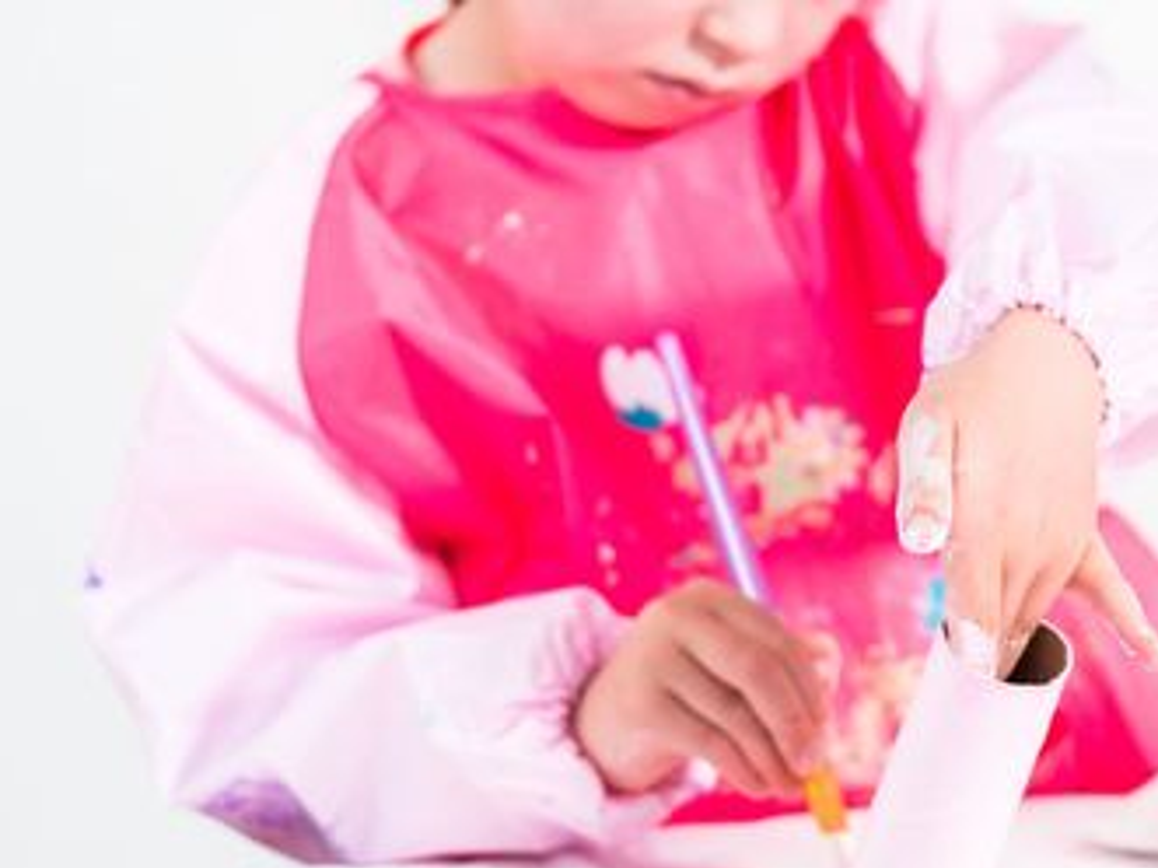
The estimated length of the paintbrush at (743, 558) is 16 cm.
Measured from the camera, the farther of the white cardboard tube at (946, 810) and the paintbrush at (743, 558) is the paintbrush.
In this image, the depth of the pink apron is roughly 128 cm.
